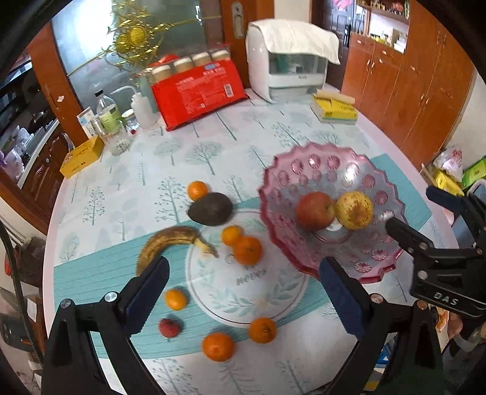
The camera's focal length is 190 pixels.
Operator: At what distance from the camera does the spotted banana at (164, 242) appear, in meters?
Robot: 0.289 meters
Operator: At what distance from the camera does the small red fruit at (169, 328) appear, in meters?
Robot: 0.212 meters
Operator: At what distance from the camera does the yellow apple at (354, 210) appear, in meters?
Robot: 0.268 meters
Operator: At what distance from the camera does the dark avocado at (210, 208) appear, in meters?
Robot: 0.295 meters
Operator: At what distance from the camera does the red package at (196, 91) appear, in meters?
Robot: 0.456 meters
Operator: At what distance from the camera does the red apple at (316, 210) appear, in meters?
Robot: 0.270 meters
